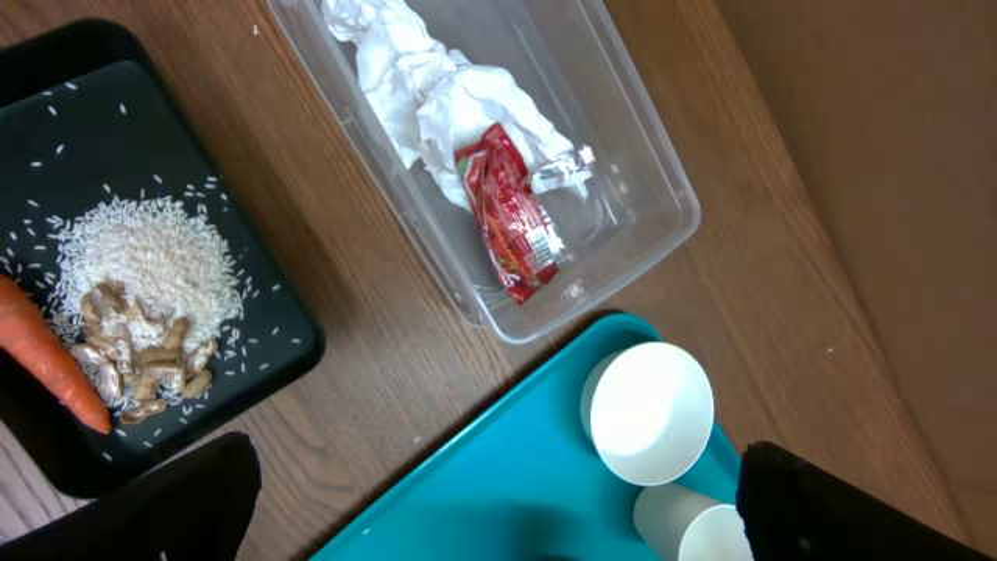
### The carrot at (28,340): which way does the red wrapper at (524,243) have to move to get there, right or left?
left

### Which side of the image would the teal serving tray at (514,497) move toward on its way to the carrot at (28,340), the left or the right?
left

### In the picture, would the teal serving tray at (514,497) be moved right or left to get to the black tray at (130,145)?
left

### Please say whether the red wrapper at (524,243) is too wide for gripper fingers that open to 2 centimetres.
yep

